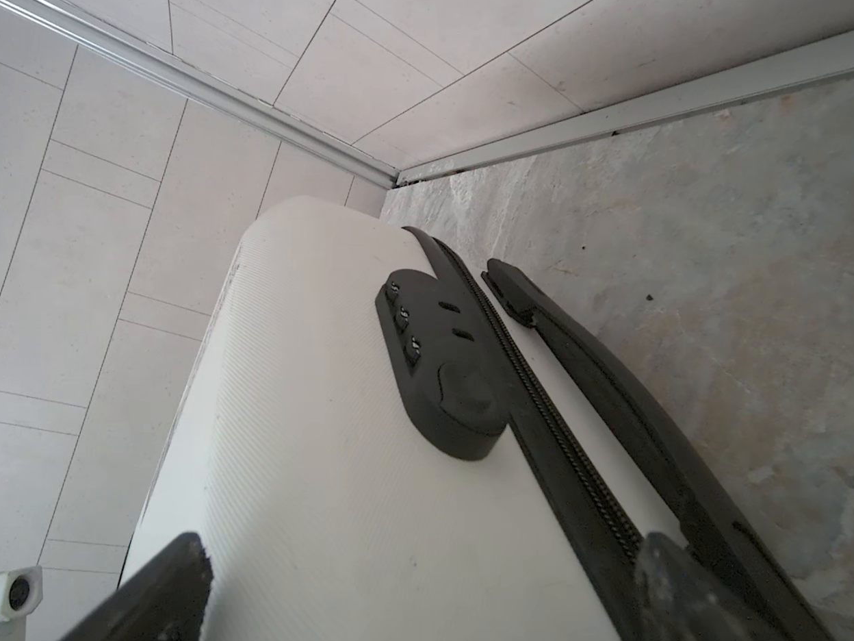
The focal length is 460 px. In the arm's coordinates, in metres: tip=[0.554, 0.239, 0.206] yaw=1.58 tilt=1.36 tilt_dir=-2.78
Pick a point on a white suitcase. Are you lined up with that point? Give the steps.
White suitcase: pixel (391, 557)
Spot straight below the gripper: (551, 581)
Offset right in the picture ≈ -0.011 m
Offset up in the picture ≈ 0.003 m
Picture right, in the arm's axes = (cos(yaw), sin(yaw)) = (cos(1.58), sin(1.58)) = (-0.009, 1.000)
Picture up, in the arm's axes = (-sin(yaw), cos(yaw)) = (-1.000, -0.009)
Move = offset right × picture right + offset up × picture up = -0.011 × (-0.009, 1.000) + 0.003 × (-1.000, -0.009) = (-0.003, -0.011) m
Target = tip + move = (0.554, 0.239) + (-0.003, -0.011) = (0.551, 0.228) m
Length of the move = √((-0.003)² + (-0.011)²) = 0.011 m
Lined up (within 0.02 m)? 0.011 < 0.02, so yes
